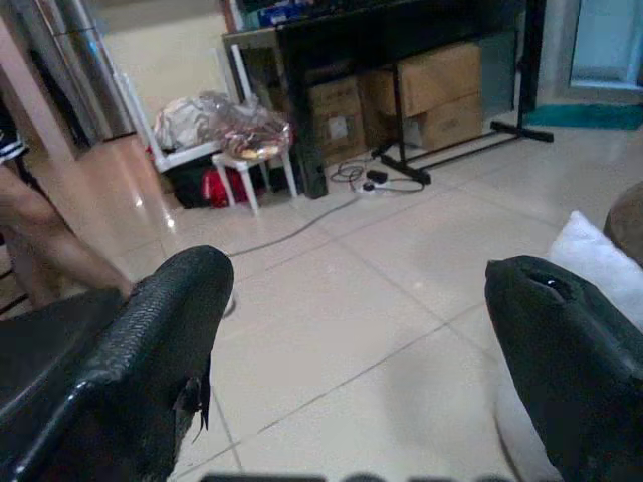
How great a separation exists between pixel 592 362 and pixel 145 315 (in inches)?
2.85

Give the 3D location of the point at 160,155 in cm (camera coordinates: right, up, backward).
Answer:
(-72.1, 36.6, -174.8)

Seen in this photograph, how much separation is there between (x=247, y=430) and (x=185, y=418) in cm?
88.5

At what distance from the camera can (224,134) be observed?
158.4 cm

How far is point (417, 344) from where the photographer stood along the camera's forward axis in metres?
0.97

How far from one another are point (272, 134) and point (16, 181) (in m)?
0.87

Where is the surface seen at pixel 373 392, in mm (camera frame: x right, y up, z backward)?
(97, -328, -886)

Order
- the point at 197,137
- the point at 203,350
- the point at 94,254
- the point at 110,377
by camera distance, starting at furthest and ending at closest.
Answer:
the point at 197,137 → the point at 94,254 → the point at 203,350 → the point at 110,377

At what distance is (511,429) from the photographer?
0.65 metres

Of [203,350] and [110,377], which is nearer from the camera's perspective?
[110,377]

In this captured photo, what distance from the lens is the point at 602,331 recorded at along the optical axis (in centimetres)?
6.6

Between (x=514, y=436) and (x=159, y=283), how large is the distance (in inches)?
28.58

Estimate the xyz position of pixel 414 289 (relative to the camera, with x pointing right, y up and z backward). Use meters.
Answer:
(0.239, -0.136, -1.140)

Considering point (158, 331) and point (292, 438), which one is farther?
point (292, 438)

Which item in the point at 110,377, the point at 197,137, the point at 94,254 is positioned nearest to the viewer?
the point at 110,377

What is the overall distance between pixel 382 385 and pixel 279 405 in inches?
9.05

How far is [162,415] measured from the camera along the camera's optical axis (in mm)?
66

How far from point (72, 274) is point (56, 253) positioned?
6.4 centimetres

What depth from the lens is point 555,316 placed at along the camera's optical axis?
73 millimetres

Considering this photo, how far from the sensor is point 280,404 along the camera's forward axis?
0.90m

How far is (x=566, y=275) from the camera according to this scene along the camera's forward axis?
0.256ft

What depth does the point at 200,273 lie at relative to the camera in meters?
0.08

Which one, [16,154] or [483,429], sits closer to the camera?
[483,429]
